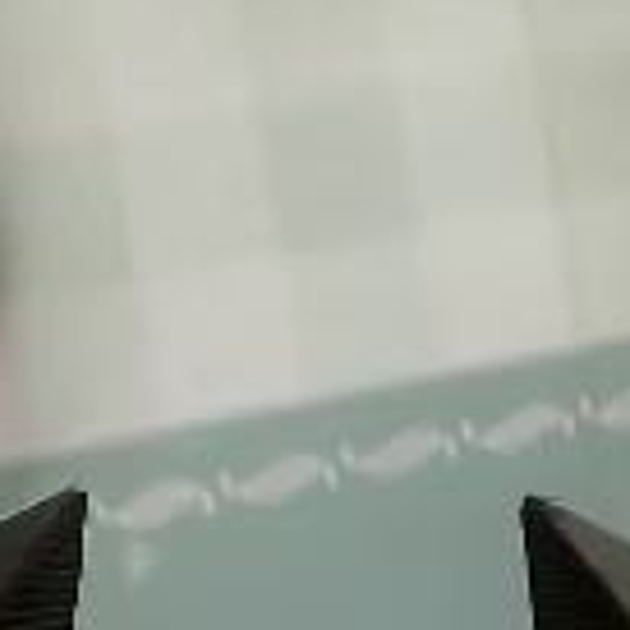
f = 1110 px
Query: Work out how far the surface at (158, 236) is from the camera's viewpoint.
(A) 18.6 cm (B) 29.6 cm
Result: B
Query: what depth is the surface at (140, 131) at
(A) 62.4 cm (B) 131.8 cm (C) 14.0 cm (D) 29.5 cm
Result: D
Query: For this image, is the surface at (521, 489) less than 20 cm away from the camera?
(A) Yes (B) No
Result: B
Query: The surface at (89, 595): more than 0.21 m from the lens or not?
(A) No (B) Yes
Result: B
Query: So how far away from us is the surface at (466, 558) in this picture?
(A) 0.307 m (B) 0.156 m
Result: A
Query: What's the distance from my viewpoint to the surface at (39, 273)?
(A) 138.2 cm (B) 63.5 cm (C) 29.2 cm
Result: C
